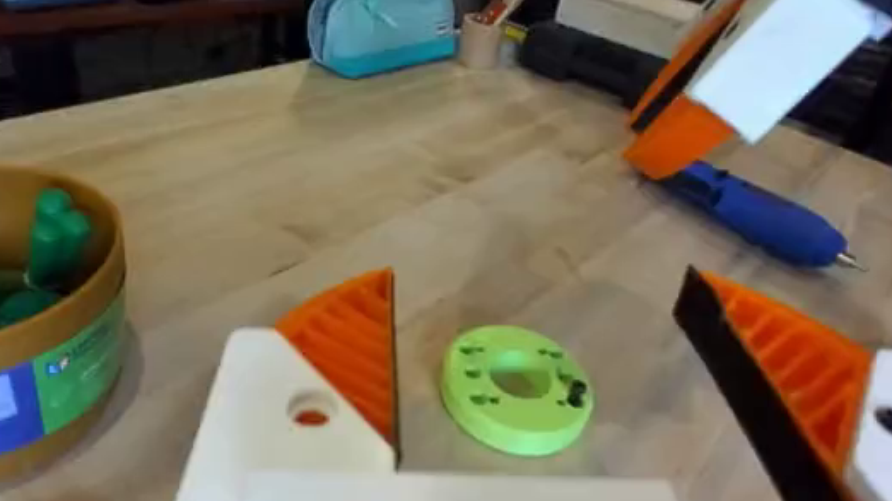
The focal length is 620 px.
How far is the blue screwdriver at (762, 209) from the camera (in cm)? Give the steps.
Physical span ~ 4.9 cm
Opposite edges: (747, 241), (771, 192)
Span in the image = sqrt((771 - 747)**2 + (241 - 192)**2) = 55 px
Depth = focal length * physical span / span in the image = 620 * 4.9 / 55 = 55.2 cm
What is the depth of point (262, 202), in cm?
51.6
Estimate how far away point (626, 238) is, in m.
0.547
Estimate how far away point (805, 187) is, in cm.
68.6
